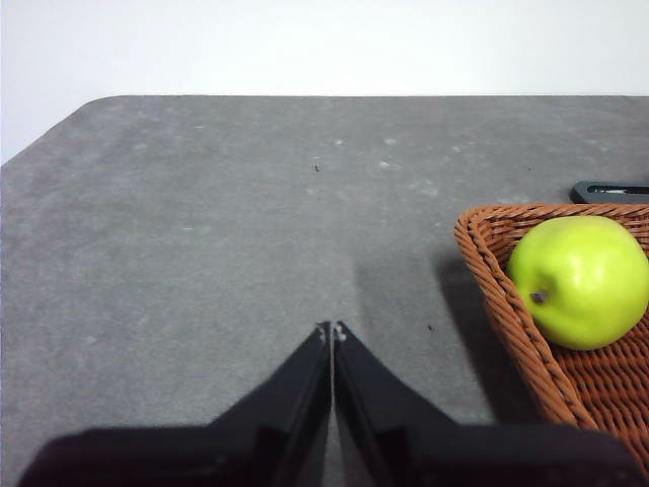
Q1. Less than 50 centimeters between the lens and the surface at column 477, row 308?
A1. Yes.

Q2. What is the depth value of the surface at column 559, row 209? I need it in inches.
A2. 12.1

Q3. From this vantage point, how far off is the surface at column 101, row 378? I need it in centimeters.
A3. 26.3

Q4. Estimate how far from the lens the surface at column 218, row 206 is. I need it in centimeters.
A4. 43.0

